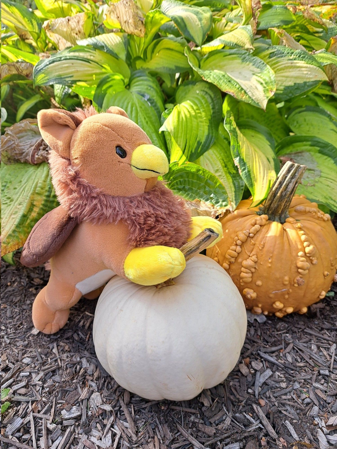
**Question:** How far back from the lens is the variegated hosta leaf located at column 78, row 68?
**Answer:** ~65.5 centimeters

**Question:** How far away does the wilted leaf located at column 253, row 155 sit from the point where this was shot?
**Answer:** ~62.7 centimeters

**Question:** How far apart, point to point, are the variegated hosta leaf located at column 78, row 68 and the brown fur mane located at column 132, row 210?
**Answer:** ~35.5 centimeters

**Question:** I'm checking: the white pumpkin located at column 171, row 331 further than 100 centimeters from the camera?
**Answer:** Nope

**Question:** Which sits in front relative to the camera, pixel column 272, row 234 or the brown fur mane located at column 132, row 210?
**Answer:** The brown fur mane located at column 132, row 210

